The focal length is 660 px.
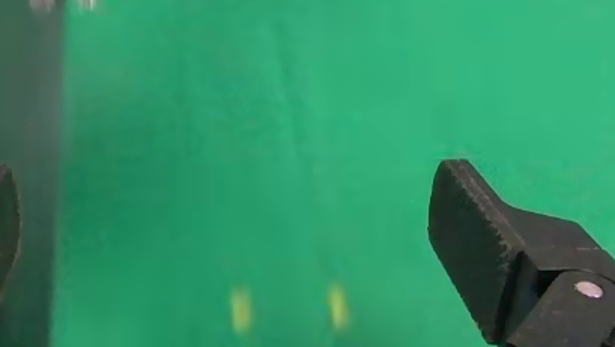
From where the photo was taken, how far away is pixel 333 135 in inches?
18.68

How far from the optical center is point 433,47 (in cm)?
51.1

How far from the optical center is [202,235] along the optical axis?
1.439 feet

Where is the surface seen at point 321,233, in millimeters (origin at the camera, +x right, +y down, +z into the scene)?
(7, 40, 446)

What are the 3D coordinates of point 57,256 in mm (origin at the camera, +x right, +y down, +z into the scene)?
(-168, 57, 424)

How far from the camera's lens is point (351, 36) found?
50.8 centimetres

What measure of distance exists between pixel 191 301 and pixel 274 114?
0.478ft

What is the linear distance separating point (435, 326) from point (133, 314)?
0.621 feet

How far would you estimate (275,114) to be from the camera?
1.565 feet

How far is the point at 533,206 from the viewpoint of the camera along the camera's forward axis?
46.7 centimetres

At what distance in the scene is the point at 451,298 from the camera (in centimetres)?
43.8

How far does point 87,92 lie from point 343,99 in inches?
7.47

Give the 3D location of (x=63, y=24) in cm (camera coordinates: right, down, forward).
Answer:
(-19.4, -11.9, 49.5)

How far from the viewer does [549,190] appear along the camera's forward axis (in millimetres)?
473

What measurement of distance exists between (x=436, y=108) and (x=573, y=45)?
117mm

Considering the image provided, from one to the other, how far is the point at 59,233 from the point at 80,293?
4.5 centimetres

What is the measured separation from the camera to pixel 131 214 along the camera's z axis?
1.442ft

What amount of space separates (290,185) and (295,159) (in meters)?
0.02
